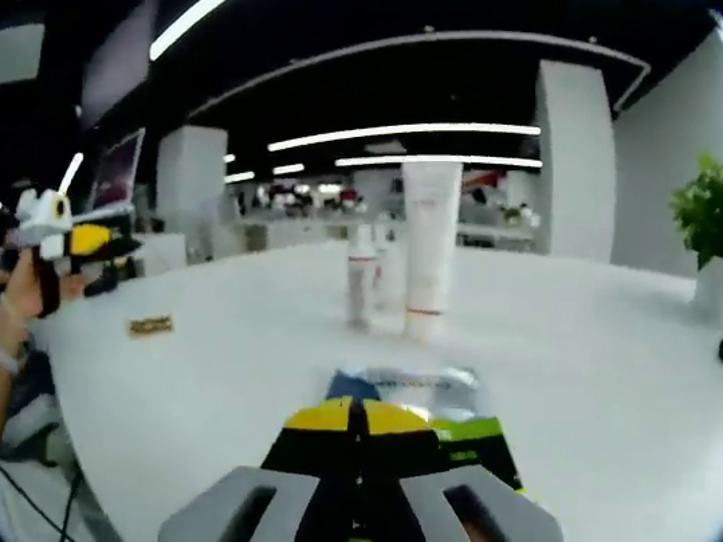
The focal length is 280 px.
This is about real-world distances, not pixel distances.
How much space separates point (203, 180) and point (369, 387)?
476.7 cm

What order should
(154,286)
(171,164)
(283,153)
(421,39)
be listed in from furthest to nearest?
(283,153) > (171,164) > (421,39) > (154,286)

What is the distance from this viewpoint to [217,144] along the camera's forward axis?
4.005 m

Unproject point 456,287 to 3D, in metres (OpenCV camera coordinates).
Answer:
(0.174, 0.030, 0.502)

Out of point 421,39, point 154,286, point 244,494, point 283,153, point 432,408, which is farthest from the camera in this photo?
point 283,153

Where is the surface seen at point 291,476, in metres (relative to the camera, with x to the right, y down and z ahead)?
(-0.017, 0.051, 0.056)

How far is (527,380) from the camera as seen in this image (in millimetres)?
205

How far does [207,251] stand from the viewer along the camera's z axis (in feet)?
13.164

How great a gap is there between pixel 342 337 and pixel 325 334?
2.1 cm

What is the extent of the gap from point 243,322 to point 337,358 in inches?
5.94

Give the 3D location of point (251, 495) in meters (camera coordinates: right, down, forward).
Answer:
(-0.025, 0.051, 0.046)

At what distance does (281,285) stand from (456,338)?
345 mm

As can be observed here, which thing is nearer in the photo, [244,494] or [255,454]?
[244,494]

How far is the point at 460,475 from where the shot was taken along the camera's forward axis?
0.188ft

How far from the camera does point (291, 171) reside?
17.547ft

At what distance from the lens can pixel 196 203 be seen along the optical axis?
3878 millimetres

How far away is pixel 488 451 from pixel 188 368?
25.5cm

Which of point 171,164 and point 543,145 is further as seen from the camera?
point 171,164

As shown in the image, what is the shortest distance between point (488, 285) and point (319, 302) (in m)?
0.327

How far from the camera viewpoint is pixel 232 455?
5.18 inches

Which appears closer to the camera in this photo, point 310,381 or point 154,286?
point 310,381

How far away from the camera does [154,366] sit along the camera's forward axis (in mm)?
213

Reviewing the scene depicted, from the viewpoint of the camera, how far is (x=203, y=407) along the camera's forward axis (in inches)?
6.76
